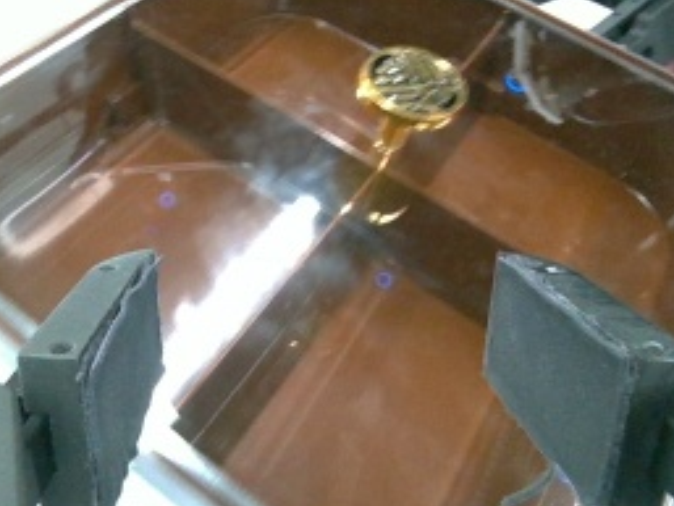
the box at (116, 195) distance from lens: 24 centimetres.
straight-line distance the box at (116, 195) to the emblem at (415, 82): 14 centimetres.
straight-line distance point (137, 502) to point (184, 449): 6 centimetres.
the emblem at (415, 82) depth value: 18 centimetres.
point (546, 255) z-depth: 27 centimetres.
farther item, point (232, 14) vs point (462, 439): Point (232, 14).
